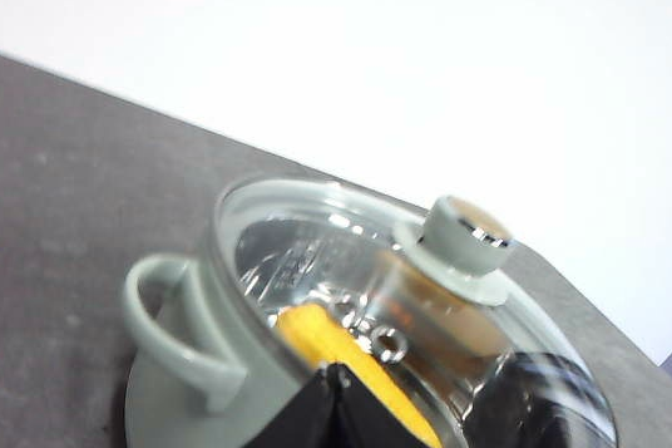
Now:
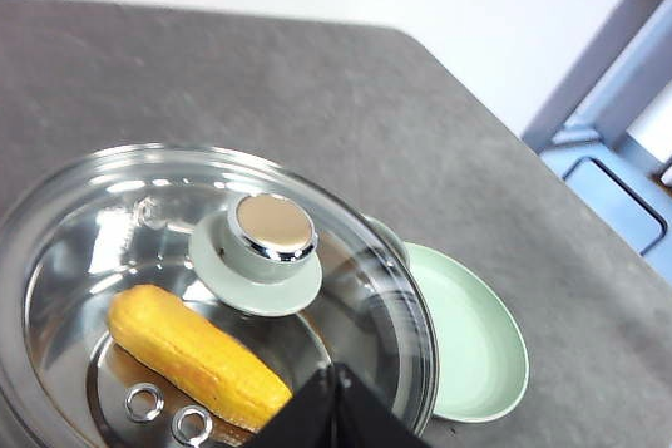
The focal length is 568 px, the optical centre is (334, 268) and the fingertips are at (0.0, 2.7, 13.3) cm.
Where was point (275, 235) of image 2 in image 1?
[480, 221]
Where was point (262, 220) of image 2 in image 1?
[469, 210]
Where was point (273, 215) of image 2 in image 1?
[476, 213]
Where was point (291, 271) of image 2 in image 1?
[487, 262]
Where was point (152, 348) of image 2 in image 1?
[312, 353]
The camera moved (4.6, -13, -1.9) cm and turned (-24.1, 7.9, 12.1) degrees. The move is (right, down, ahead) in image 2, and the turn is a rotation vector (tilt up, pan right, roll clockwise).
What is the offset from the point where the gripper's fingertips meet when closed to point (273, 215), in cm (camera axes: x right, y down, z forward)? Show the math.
In image 1: (476, 213)
Lens distortion: small
With the camera's turn undone = (476, 213) rotated by (24.1, -7.9, -12.1) degrees = (366, -74)
Shift in y = -74 - 215 = -289 px
Pixels from centre = -74 - 268 = -342 px
Depth = (focal length * move down - pixels from centre * move ahead) / shift = (568 * (-13) - (-342) * (-1.9)) / (-289) = (-7384 - 649.8) / (-289) = -8033.8 / (-289) = 27.8 cm
Right of the camera = (x - centre x) * depth / focal length = (273 - 334) * 27.8 / 568 = -3.0 cm
Down from the camera = (y - centre y) * depth / focal length = (215 - 268) * 27.8 / 568 = -2.6 cm
From the fingertips = (right, down, depth) - fingertips = (-3.0, -2.6, 27.8) - (0.0, 2.7, 13.3) = (-3.0, -5.3, 14.5) cm
Between the fingers? no
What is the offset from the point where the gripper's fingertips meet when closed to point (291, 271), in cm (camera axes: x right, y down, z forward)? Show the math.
In image 1: (487, 262)
Lens distortion: small
With the camera's turn undone = (487, 262) rotated by (24.1, -7.9, -12.1) degrees = (385, -16)
Shift in y = -16 - 271 = -287 px
Pixels from centre = -16 - 268 = -284 px
Depth = (focal length * move down - pixels from centre * move ahead) / shift = (568 * (-13) - (-284) * (-1.9)) / (-287) = (-7384 - 539.6) / (-287) = -7923.6 / (-287) = 27.6 cm
Right of the camera = (x - centre x) * depth / focal length = (291 - 334) * 27.6 / 568 = -2.1 cm
Down from the camera = (y - centre y) * depth / focal length = (271 - 268) * 27.6 / 568 = 0.1 cm
From the fingertips = (right, down, depth) - fingertips = (-2.1, 0.1, 27.6) - (0.0, 2.7, 13.3) = (-2.1, -2.6, 14.3) cm
Between the fingers? no
